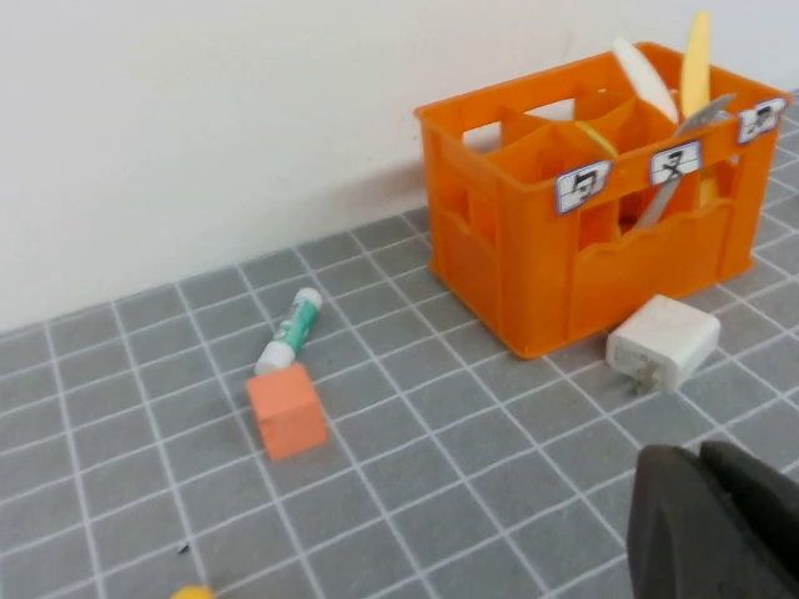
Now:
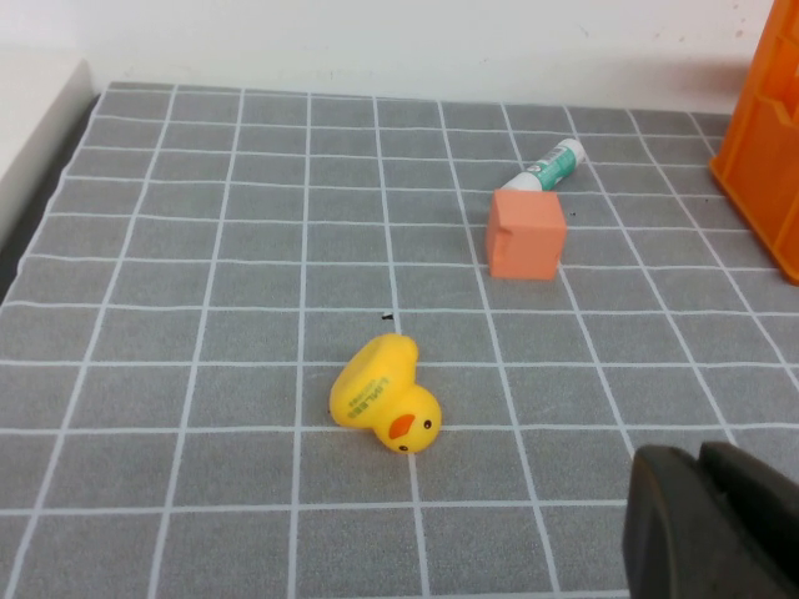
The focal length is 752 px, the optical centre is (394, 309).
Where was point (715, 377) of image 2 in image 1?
[485, 484]
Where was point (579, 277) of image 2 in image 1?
[350, 427]
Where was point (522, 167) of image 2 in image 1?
[272, 328]
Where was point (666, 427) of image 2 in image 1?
[456, 556]
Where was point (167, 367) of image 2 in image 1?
out of view
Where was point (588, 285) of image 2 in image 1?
[359, 432]
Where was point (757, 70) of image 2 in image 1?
[431, 185]
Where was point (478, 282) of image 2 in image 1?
[261, 472]
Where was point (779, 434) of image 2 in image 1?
[547, 520]
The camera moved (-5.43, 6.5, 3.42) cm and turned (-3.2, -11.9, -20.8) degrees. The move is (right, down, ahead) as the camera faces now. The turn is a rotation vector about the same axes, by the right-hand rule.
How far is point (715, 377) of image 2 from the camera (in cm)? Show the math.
Same point in image 1: (485, 484)
Lens distortion: small
Without the rotation = (485, 484) rotated by (3.2, 11.9, 20.8) degrees = (580, 497)
Disparity in x = 580 − 715 = -135 px
Pixels from centre = 580 − 394 = 186 px
Depth = (focal length × move right − pixels from centre × move ahead) ÷ disparity = (752 × (-5.43) − 186 × 3.42) ÷ (-135) = (-4083.36 − 636.12) ÷ (-135) = -4719.48 ÷ (-135) = 35.0 cm
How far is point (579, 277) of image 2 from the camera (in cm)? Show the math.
Same point in image 1: (350, 427)
Lens distortion: small
Without the rotation = (350, 427) rotated by (3.2, 11.9, 20.8) degrees = (472, 390)
Disparity in y = 390 − 277 = 113 px
Pixels from centre = 390 − 309 = 81 px
Depth = (focal length × move down − pixels from centre × move ahead) ÷ disparity = (752 × 6.5 − 81 × 3.42) ÷ 113 = (4888 − 277.02) ÷ 113 = 4610.98 ÷ 113 = 40.8 cm
